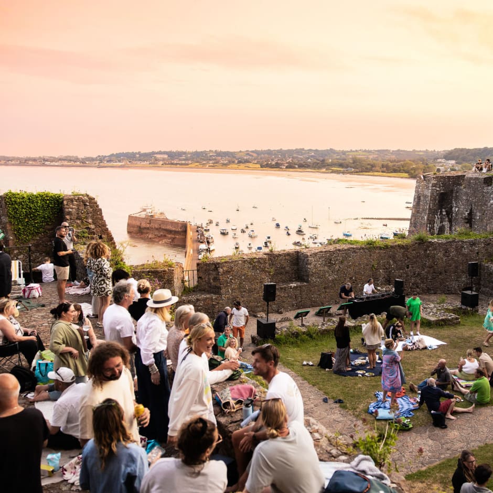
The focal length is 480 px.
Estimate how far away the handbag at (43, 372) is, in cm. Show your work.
Edges: (44, 360), (44, 384)
True size ≈ 27.9 cm
Apparent size = 384 − 360 = 24 px
Distance = focal length × true size ÷ apparent size = 480 × 27.9 ÷ 24 = 558.0 cm
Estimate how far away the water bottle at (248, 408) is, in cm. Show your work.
Edges: (247, 398), (247, 422)
True size ≈ 22.8 cm
Apparent size = 422 − 398 = 24 px
Distance = focal length × true size ÷ apparent size = 480 × 22.8 ÷ 24 = 456.0 cm
